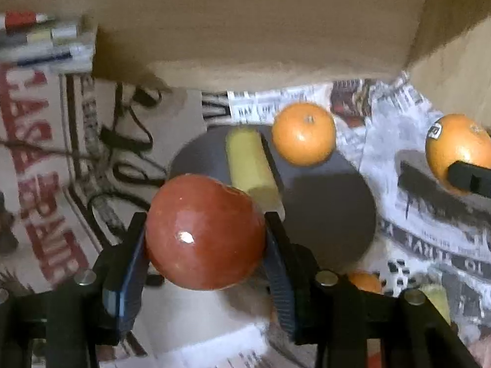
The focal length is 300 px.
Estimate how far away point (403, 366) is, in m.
0.04
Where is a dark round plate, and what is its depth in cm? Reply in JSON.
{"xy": [325, 205], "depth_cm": 26.8}
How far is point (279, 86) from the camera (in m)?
0.41
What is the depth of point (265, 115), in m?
0.41
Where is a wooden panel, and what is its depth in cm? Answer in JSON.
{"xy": [256, 13], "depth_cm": 33.5}
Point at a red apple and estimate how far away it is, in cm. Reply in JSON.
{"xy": [206, 232], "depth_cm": 9.2}
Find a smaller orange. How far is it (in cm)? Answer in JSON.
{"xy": [304, 133], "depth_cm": 27.6}
